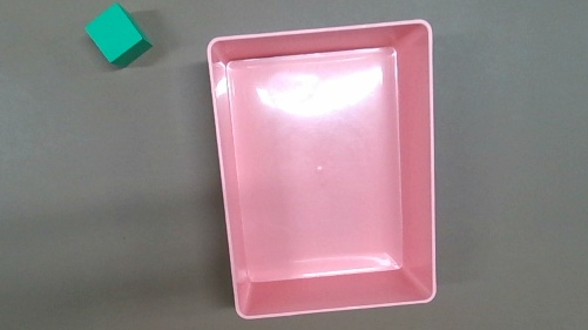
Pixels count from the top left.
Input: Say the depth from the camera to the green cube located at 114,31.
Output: 522 millimeters
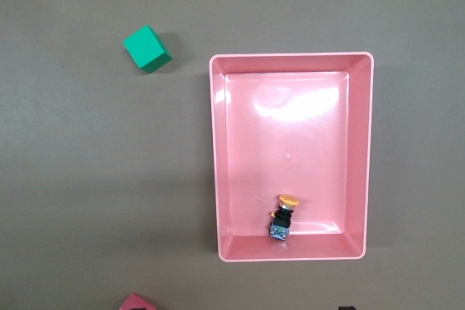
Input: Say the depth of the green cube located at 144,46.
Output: 510 millimeters
